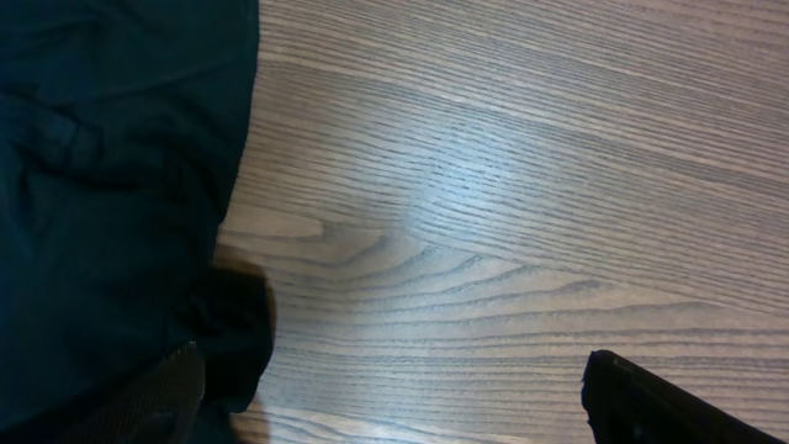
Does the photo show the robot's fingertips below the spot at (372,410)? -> no
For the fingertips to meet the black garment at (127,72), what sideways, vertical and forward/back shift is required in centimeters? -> 14.1 cm to the left, 5.2 cm up and 15.0 cm forward
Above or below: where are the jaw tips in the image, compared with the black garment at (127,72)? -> below
